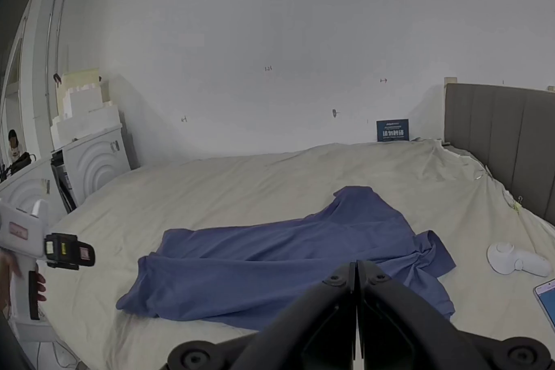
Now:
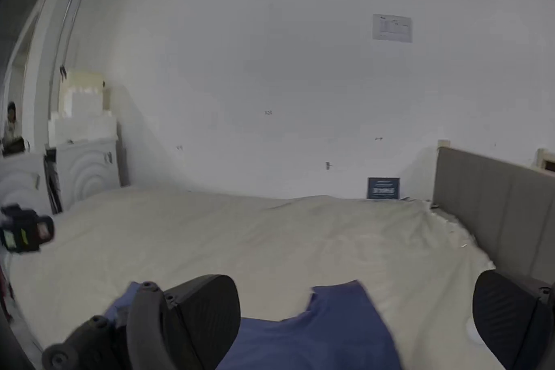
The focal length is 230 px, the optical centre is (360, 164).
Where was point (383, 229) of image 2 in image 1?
[395, 167]
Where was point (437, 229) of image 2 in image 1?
[450, 162]
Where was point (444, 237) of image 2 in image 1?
[458, 170]
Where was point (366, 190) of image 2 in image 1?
[376, 134]
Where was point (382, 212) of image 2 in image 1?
[393, 152]
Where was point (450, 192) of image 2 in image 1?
[461, 129]
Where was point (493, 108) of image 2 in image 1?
[498, 45]
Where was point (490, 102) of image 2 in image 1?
[495, 39]
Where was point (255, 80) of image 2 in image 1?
[251, 38]
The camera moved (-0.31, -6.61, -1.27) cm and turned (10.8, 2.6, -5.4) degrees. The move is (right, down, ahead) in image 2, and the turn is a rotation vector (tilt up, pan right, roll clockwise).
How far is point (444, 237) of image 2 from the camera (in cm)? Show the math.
In image 1: (458, 170)
Lens distortion: too large to triangulate
Depth: about 75.3 cm
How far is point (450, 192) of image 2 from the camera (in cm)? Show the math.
In image 1: (461, 129)
Lens distortion: too large to triangulate
Depth: about 95.5 cm
